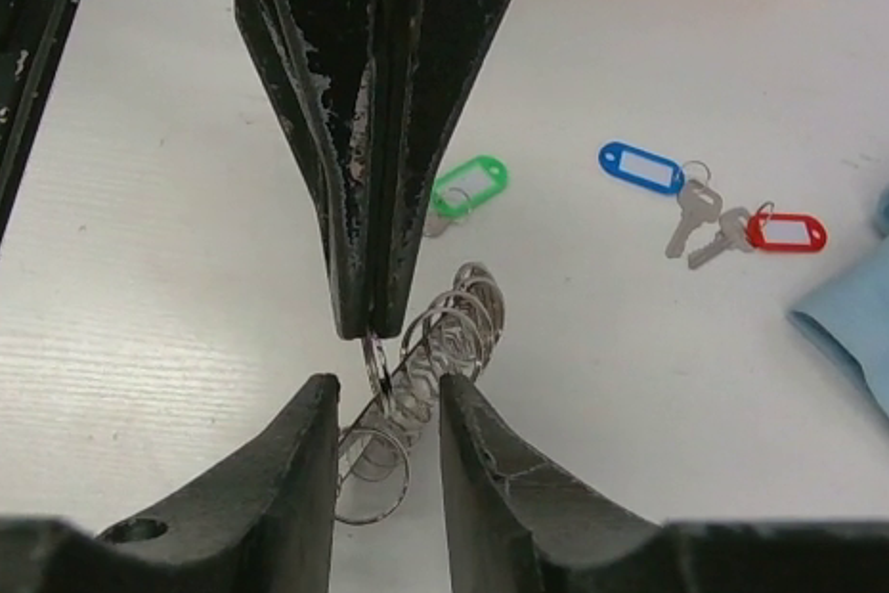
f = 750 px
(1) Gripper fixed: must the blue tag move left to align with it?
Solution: Yes
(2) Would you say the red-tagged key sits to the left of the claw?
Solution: No
